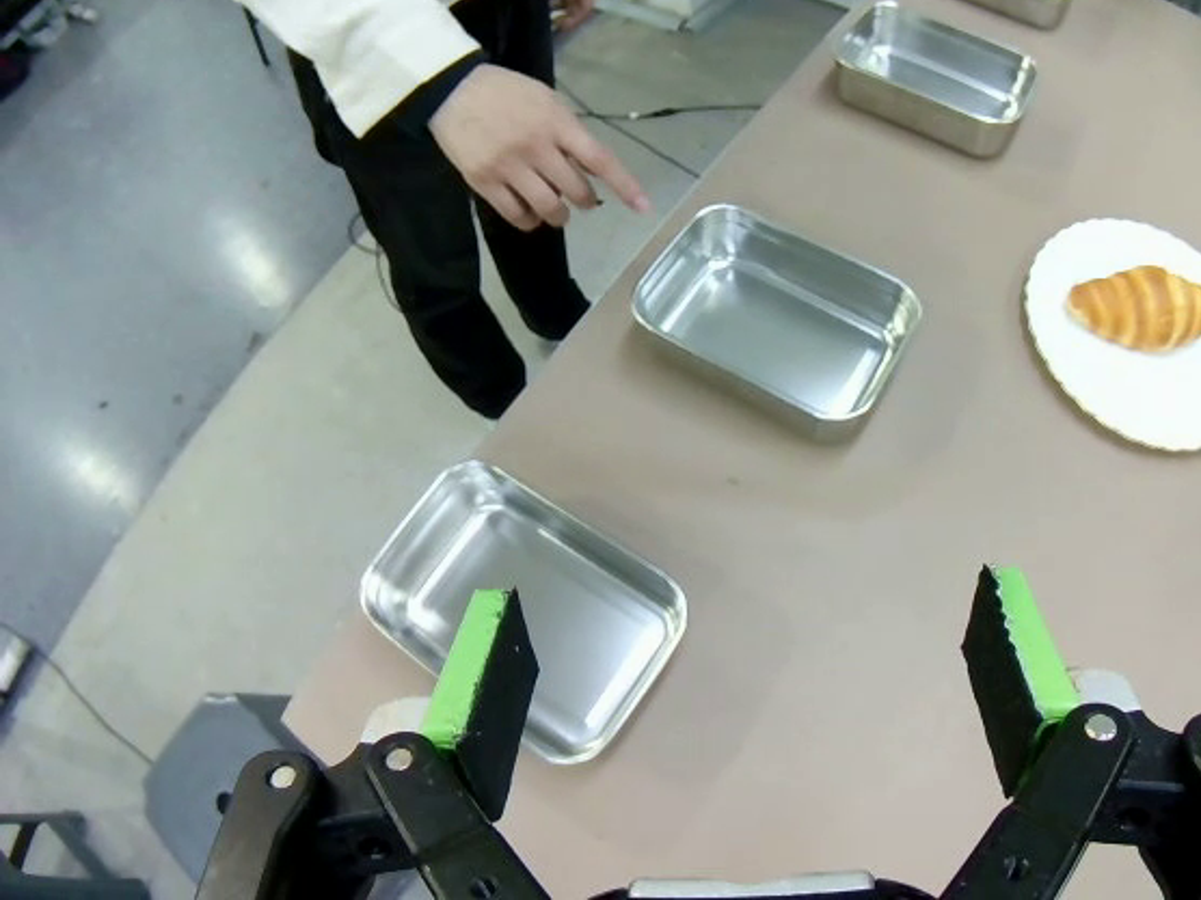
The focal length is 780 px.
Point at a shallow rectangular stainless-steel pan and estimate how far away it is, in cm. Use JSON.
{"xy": [785, 318], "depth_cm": 59.3}
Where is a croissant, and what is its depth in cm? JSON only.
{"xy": [1145, 307], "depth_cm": 54.3}
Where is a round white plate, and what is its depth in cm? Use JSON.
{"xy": [1189, 398], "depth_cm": 53.8}
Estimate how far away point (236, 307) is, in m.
1.791
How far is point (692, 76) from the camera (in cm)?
205.8
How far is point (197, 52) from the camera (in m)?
2.405
